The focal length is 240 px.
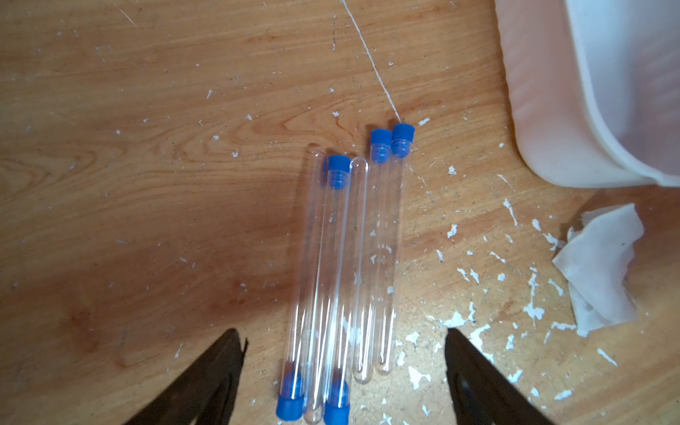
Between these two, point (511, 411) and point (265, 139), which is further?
point (265, 139)

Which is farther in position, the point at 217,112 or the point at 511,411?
the point at 217,112

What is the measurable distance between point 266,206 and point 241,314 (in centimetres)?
6.9

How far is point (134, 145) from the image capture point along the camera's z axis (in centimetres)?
16.4

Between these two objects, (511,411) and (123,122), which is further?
(123,122)

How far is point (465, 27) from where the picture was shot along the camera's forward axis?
210 millimetres

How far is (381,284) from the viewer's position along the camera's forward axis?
6.71 inches

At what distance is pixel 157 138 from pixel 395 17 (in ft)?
0.679

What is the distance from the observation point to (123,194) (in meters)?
0.159

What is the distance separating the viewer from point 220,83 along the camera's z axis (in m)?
0.177

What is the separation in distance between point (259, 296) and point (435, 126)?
17.9 centimetres

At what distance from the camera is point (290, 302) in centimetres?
16.2

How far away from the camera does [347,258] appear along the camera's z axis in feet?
0.558

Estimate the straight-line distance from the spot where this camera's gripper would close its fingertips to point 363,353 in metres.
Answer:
0.082

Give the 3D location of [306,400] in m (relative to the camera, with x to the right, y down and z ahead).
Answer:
(-0.024, 0.119, 0.155)

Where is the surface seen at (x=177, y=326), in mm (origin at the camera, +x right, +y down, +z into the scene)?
(-106, 72, 152)

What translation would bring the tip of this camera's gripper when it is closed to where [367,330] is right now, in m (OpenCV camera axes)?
(0.016, 0.031, 0.070)

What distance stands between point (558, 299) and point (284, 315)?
208mm

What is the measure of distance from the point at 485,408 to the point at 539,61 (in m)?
0.208

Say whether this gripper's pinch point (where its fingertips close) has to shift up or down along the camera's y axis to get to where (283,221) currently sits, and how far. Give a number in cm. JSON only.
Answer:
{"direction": "up", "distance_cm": 4.0}

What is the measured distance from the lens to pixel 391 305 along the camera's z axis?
0.169 meters

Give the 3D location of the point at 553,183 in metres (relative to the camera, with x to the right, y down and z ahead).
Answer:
(0.169, -0.017, 0.192)

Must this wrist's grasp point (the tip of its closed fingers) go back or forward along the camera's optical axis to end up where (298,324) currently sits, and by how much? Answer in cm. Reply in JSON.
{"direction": "forward", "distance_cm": 6.5}

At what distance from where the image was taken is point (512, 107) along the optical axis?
0.201 metres

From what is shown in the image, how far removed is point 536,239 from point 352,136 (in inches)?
6.46
